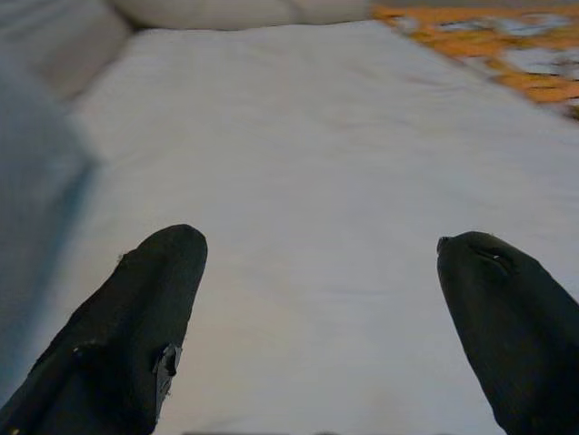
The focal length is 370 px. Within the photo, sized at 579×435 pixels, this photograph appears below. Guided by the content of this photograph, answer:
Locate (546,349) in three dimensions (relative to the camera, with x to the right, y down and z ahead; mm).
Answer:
(43, 22, 62)

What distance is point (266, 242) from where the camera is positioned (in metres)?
0.341

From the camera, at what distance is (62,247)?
1.090ft

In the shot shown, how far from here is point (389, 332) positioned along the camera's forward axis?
26.4cm

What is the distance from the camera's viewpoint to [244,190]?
0.405 m

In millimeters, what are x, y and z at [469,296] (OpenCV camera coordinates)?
(41, 18, 83)

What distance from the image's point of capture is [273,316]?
0.933 ft

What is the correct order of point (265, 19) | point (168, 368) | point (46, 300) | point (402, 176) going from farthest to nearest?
1. point (265, 19)
2. point (402, 176)
3. point (46, 300)
4. point (168, 368)

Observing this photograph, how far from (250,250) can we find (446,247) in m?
0.252

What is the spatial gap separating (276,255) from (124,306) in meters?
0.265

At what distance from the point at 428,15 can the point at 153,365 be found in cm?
106.4

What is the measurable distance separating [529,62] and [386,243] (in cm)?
55.2

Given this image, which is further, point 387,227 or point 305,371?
point 387,227

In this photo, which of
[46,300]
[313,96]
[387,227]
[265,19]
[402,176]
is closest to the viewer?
[46,300]

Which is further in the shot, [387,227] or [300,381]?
[387,227]

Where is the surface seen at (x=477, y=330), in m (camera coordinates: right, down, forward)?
(0.041, 0.025, 0.081)

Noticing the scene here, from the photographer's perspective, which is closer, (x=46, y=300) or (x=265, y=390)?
(x=265, y=390)

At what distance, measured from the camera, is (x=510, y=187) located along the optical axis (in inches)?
15.51

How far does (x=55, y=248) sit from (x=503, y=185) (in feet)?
1.463

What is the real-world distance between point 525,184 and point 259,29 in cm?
73.7

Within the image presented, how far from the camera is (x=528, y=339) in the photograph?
6.5 centimetres

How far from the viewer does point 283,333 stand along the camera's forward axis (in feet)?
0.897

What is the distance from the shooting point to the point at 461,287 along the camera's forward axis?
0.284ft
